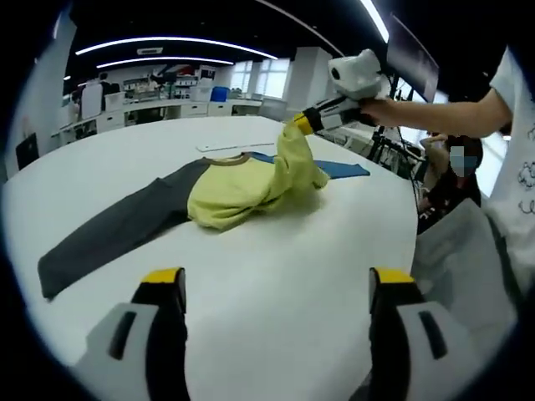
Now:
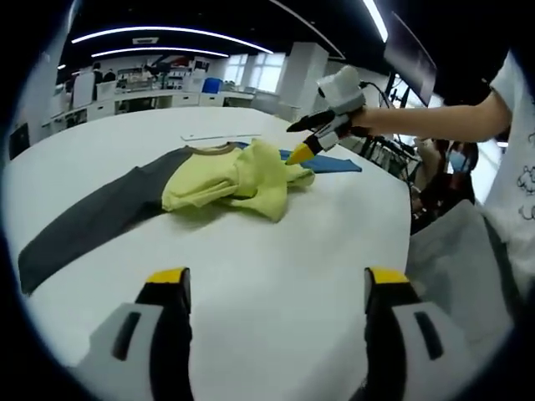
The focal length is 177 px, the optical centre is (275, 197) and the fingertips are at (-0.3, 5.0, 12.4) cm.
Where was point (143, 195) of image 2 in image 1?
[167, 204]
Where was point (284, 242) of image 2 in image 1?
[298, 247]
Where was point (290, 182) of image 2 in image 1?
[304, 188]
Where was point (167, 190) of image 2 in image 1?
[191, 200]
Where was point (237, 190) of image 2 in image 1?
[256, 198]
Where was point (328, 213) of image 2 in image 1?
[339, 217]
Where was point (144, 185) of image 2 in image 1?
[167, 195]
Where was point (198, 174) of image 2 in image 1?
[218, 184]
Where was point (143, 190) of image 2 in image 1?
[167, 199]
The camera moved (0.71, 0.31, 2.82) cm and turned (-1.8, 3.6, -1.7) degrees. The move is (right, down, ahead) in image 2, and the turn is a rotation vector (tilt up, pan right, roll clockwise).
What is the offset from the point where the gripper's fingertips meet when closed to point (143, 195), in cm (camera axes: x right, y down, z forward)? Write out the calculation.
Match in image 1: (167, 204)
Lens distortion: too large to triangulate
Estimated depth ~ 21.0 cm
Right of the camera ~ -19.7 cm
Down from the camera ~ -0.3 cm
From the fingertips = (right, down, depth) - fingertips = (-19.7, -0.3, 21.0) - (-0.3, 5.0, 12.4) = (-19.4, -5.3, 8.6) cm
Between the fingers? no
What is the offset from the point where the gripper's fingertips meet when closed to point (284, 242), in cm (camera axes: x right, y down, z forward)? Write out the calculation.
Match in image 1: (298, 247)
Lens distortion: small
Without the rotation = (298, 247) rotated by (1.8, -3.6, 1.7) degrees = (285, 241)
Parallax in x = 285 - 284 = 1 px, too small to triangulate
Estimated depth ~ 22.6 cm
Right of the camera ~ 1.2 cm
Down from the camera ~ 6.0 cm
From the fingertips = (right, down, depth) - fingertips = (1.2, 6.0, 22.6) - (-0.3, 5.0, 12.4) = (1.5, 1.0, 10.2) cm
Between the fingers? no
